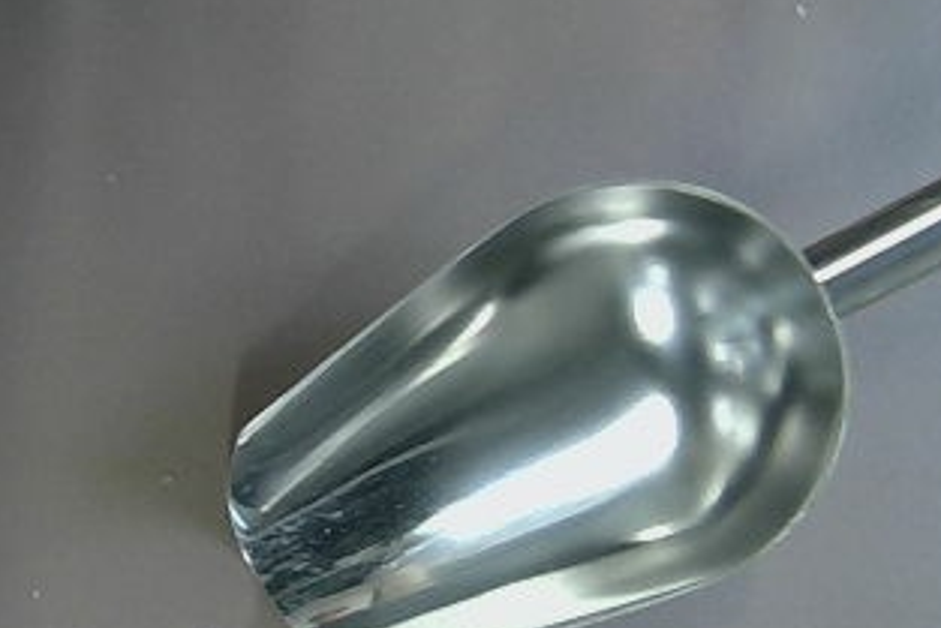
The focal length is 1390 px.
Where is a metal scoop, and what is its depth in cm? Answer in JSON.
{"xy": [596, 416], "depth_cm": 33.5}
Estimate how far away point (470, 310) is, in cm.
32.9
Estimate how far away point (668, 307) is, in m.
0.332
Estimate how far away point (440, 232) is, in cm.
35.6
